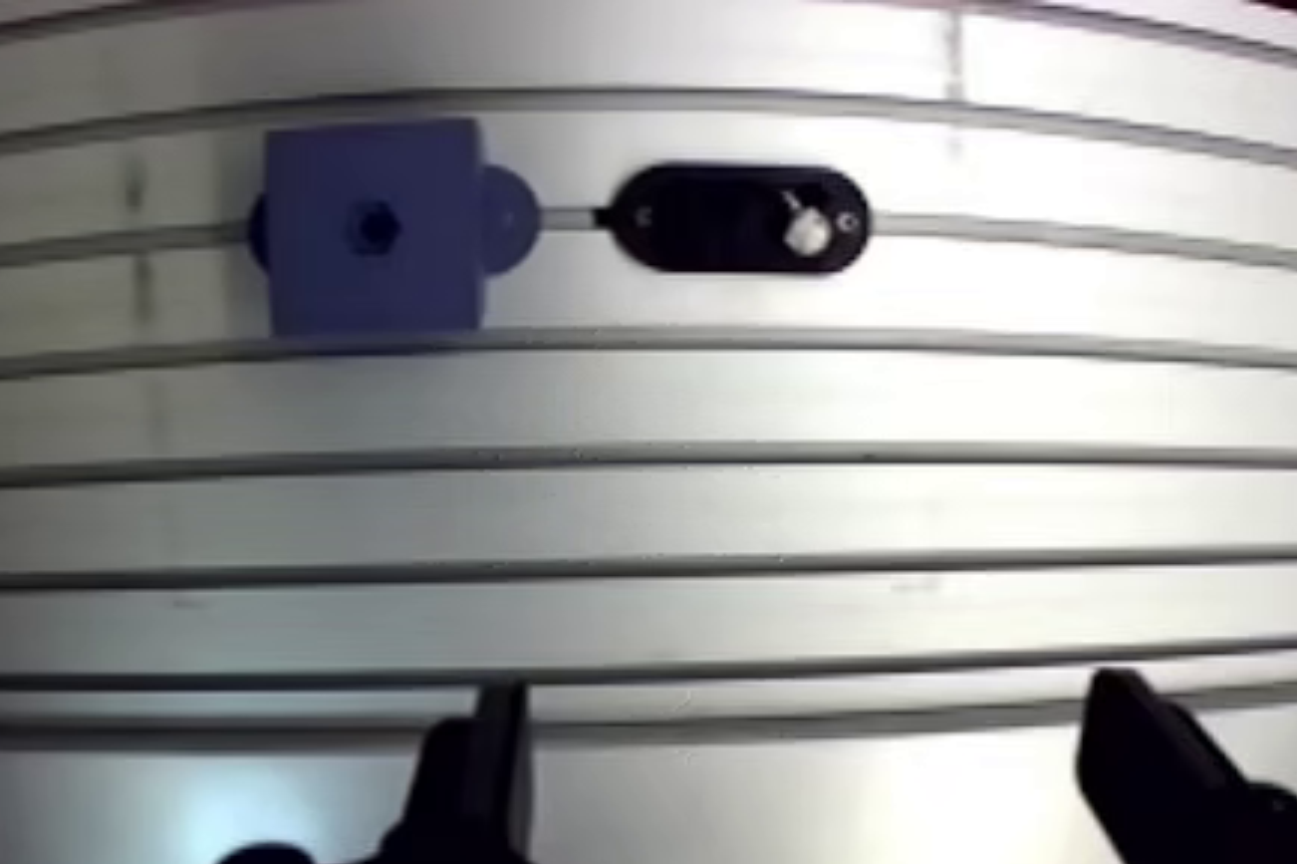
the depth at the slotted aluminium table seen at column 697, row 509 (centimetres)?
Roughly 49.4cm from the viewpoint.
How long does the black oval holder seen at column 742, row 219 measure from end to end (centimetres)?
It's 11.2cm long.
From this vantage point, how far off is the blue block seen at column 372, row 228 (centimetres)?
Close to 38.9cm.
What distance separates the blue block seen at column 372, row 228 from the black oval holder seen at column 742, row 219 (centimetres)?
approx 14.9cm
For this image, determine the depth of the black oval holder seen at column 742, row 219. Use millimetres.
It's roughly 443mm from the lens.
